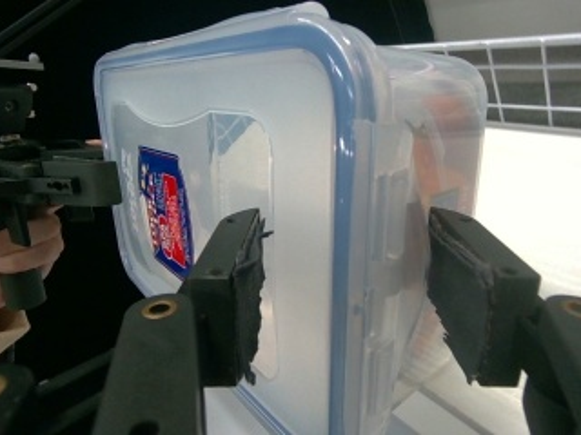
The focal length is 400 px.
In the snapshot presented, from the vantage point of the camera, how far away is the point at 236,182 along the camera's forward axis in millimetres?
137

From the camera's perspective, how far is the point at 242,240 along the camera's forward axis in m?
0.09

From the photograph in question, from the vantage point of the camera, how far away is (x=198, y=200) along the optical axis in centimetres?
17.4

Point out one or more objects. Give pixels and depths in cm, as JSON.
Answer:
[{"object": "container", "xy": [291, 136], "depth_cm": 9.5}]

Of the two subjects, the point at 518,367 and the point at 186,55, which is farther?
the point at 186,55

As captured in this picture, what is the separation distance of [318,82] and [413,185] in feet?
0.11

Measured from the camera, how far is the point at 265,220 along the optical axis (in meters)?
0.12

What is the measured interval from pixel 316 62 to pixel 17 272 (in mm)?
272

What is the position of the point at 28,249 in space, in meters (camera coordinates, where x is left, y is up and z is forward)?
(0.171, -0.021, 0.266)

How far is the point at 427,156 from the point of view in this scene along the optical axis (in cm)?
10.1

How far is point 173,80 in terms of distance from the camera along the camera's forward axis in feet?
0.56

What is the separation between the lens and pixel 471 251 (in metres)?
0.08

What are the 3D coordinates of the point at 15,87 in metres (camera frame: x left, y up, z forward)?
(0.175, 0.083, 0.260)

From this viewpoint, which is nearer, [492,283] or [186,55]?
[492,283]

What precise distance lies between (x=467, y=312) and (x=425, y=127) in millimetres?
47

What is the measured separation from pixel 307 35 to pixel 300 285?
62 mm

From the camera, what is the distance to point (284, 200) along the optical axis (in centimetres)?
10.8

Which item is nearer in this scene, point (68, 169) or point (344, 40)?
point (344, 40)
